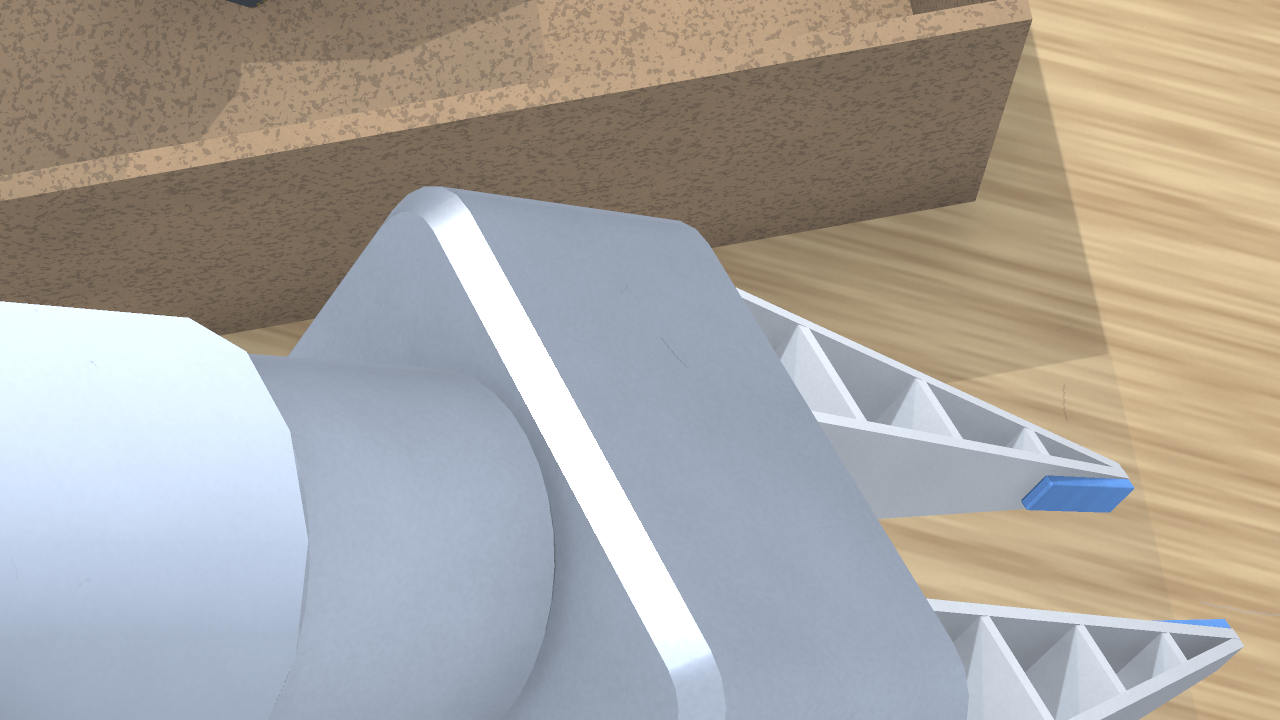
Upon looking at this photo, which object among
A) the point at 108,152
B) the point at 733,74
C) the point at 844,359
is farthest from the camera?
the point at 108,152

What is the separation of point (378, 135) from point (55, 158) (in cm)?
16.1

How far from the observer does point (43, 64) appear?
0.662m

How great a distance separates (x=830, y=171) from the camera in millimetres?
604

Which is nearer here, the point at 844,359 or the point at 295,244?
the point at 844,359

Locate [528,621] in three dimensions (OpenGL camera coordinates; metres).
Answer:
(-0.014, -0.033, -0.307)

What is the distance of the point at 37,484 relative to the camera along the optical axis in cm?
25.6

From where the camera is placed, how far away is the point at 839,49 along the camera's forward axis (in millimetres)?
531

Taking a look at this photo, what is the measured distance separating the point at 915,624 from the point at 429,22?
14.55 inches

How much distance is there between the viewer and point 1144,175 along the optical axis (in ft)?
2.125

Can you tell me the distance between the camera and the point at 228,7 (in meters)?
0.665

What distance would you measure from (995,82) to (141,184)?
196mm

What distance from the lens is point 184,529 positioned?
26.6 cm

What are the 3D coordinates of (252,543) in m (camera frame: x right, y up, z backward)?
(-0.043, -0.021, -0.272)

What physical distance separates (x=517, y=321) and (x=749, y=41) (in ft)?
1.132

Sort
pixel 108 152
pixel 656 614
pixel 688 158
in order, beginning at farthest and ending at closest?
pixel 108 152 > pixel 688 158 > pixel 656 614

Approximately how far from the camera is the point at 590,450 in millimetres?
314

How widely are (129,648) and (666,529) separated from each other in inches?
2.99

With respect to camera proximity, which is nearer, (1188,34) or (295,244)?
(295,244)

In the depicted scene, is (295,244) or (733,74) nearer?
(733,74)

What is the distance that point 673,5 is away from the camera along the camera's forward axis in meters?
0.661

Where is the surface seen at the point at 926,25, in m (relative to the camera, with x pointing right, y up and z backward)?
(0.063, 0.073, -0.532)

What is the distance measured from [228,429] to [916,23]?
29.0 cm
